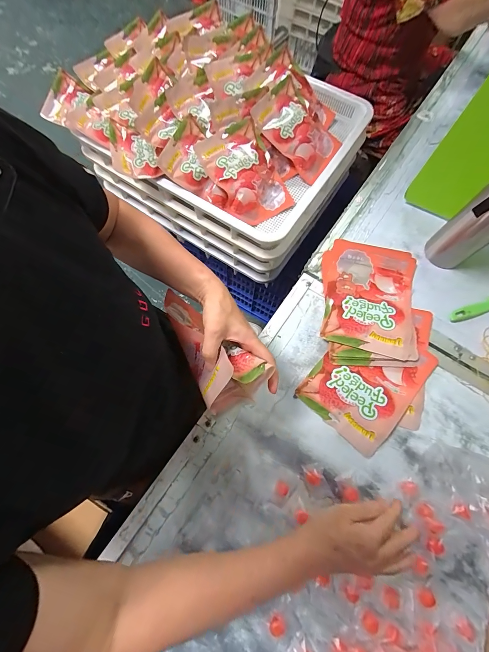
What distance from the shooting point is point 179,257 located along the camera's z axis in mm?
415

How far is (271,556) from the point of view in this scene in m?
0.349

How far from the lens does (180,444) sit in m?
0.486

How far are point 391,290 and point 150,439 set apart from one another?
1.683ft

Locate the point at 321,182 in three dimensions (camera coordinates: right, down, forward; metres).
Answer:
(0.183, -0.343, 0.690)

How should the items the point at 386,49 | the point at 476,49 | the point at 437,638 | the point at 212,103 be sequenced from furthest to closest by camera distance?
the point at 476,49
the point at 386,49
the point at 212,103
the point at 437,638

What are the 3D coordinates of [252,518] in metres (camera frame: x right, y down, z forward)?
(0.010, 0.293, 0.446)

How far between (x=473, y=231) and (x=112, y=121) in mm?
761

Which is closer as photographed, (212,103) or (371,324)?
(371,324)

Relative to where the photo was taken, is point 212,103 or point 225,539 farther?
point 212,103

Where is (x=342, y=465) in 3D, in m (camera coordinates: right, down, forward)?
(0.157, 0.224, 0.477)

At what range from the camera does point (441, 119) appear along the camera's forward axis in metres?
0.724

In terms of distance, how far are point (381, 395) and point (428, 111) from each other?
28.95 inches

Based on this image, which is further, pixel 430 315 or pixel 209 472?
pixel 430 315

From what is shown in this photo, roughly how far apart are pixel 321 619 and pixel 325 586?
38 millimetres

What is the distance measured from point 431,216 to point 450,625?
0.689 metres

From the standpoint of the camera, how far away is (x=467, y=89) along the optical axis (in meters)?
0.751

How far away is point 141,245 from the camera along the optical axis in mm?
415

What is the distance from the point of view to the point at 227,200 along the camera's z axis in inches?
25.44

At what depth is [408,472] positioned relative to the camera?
0.480 meters

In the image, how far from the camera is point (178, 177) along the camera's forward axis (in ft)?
2.060

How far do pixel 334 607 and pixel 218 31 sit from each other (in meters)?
1.210

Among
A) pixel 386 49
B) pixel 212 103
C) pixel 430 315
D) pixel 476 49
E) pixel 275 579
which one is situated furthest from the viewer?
pixel 476 49
